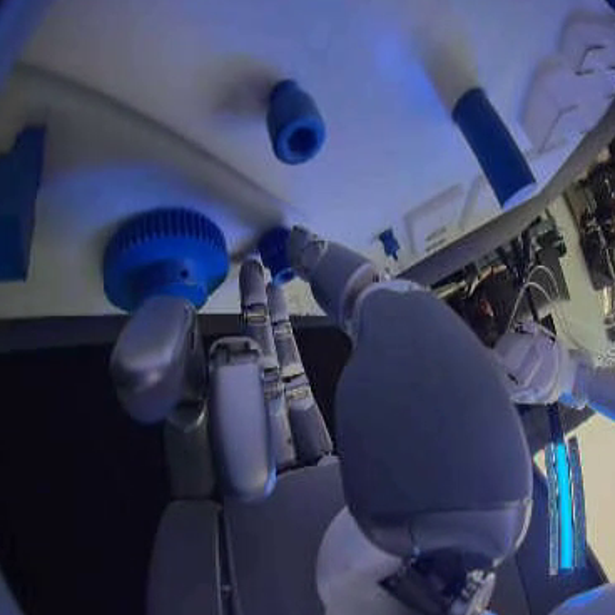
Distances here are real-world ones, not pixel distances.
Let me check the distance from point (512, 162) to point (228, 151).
10.0 cm
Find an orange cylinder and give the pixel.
I can't spot any orange cylinder.
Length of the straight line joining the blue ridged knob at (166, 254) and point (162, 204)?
1.6 cm
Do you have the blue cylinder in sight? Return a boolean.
True
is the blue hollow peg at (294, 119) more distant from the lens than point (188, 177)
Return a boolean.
False
